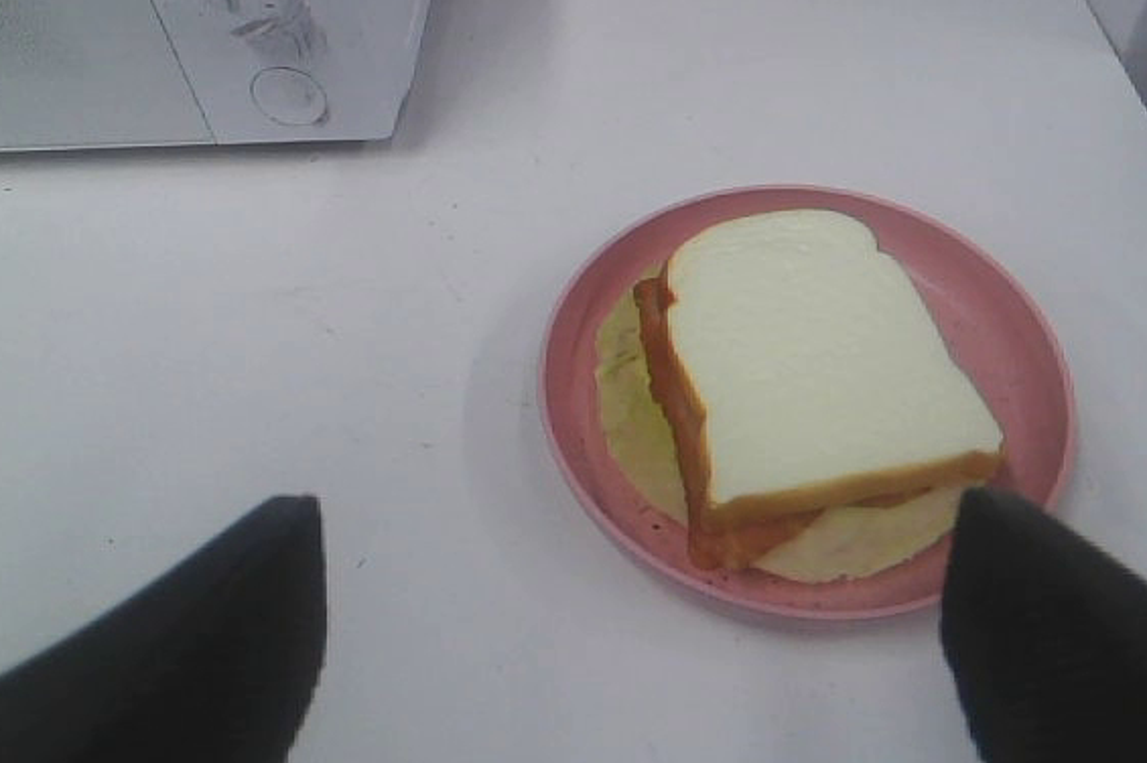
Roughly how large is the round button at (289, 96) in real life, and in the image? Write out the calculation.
True span ≈ 3.6 cm
Opposite edges: (252, 96), (325, 96)
Apparent span = 325 - 252 = 73 px
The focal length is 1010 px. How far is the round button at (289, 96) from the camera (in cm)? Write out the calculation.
Depth = focal length × true span / apparent span = 1010 × 3.6 / 73 = 49.8 cm
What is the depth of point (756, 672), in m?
0.356
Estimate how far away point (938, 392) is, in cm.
36.8
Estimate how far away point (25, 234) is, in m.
0.514
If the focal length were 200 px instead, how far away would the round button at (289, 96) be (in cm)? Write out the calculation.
Depth = focal length × true span / apparent span = 200 × 3.6 / 73 = 9.9 cm
